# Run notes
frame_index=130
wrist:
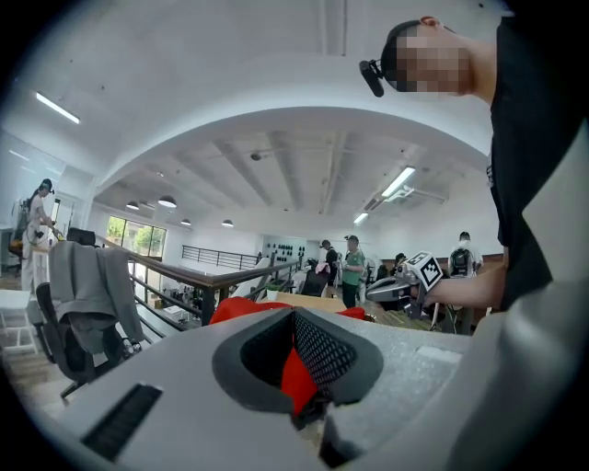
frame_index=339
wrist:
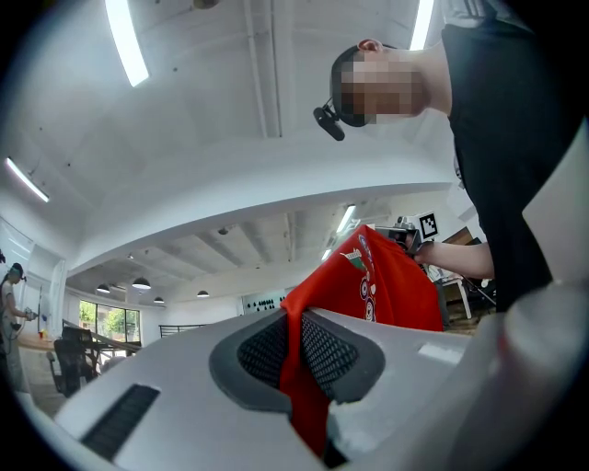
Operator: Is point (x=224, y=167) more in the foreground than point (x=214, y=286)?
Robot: yep
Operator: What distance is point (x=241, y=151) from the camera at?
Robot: 1.76 m
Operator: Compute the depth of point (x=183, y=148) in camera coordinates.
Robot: 1.81 m
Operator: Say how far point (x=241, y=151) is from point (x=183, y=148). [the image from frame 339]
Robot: 1.19 m
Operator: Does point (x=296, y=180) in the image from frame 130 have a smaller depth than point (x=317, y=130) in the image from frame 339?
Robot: nope
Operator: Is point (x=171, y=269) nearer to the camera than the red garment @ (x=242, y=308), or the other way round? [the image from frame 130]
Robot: the red garment @ (x=242, y=308)
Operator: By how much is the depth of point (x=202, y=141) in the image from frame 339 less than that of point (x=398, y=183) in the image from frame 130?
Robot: 0.58 m
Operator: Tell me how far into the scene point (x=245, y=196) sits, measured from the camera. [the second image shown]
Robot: 1.34 m
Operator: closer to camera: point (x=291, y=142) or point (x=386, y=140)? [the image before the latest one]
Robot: point (x=386, y=140)
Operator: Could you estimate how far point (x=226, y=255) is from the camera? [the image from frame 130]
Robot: 6.04 m
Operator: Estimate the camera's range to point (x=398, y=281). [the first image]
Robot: 0.31 m
